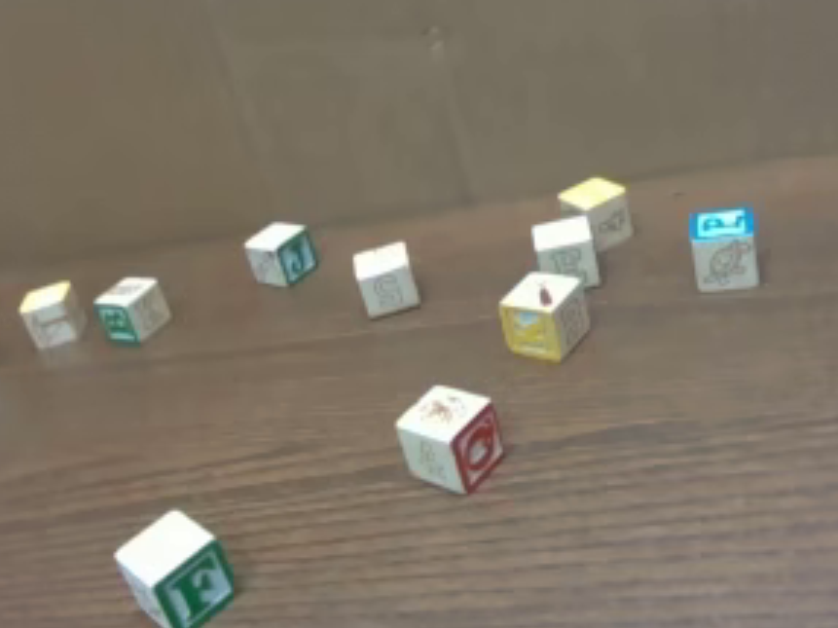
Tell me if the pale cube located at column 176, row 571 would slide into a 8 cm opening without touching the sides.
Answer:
Yes
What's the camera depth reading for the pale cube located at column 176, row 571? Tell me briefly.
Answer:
Close to 34.8 cm.
